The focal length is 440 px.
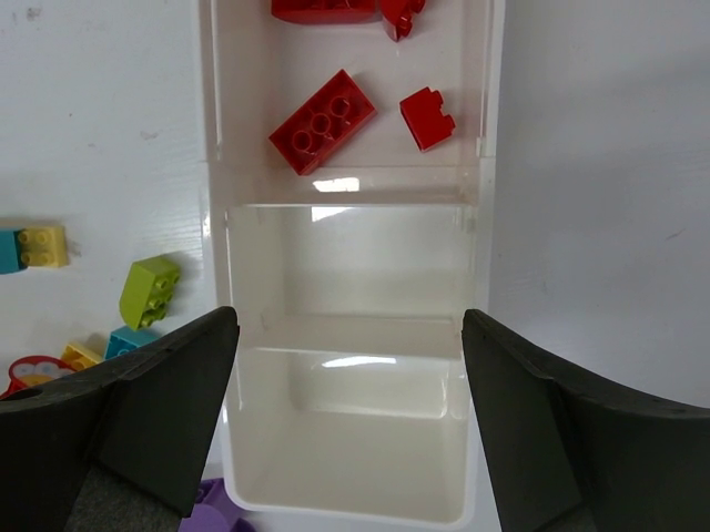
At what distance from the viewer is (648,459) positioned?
0.052m

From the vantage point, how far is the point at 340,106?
0.275 metres

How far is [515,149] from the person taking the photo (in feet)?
0.924

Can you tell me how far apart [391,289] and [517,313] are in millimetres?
89

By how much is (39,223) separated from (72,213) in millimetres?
32

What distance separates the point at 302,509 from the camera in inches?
9.77

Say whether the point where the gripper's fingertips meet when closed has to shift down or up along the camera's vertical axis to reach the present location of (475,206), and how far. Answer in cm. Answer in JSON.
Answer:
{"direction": "up", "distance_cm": 4.6}

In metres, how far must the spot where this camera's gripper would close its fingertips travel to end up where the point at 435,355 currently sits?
0.114

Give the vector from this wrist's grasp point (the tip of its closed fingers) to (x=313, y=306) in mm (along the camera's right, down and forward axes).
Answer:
(-31, 13, 167)

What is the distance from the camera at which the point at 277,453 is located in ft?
0.951

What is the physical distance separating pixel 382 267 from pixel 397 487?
13.9 centimetres

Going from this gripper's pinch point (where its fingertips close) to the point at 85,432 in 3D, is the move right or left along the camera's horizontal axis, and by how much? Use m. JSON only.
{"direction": "left", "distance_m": 0.040}

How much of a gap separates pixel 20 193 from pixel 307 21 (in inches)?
10.33

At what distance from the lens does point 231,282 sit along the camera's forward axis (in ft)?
0.792

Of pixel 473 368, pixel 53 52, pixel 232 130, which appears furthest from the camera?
pixel 53 52

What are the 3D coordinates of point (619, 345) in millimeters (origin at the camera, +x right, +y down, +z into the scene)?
(174, 56, 294)

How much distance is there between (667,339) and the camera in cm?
28.9

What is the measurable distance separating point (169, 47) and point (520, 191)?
262 millimetres

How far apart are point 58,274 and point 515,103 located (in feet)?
1.207

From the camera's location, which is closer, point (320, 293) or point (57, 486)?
point (57, 486)

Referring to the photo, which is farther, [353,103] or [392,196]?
[392,196]

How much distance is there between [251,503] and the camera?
0.251 m

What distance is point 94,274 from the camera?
342 mm

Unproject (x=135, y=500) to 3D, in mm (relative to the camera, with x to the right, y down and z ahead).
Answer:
(-46, 48, 86)

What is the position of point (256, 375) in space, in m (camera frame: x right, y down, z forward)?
(-0.068, 0.071, 0.275)

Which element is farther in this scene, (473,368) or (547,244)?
(547,244)

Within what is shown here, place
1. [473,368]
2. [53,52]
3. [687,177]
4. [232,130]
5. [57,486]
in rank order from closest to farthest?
[57,486]
[473,368]
[232,130]
[687,177]
[53,52]
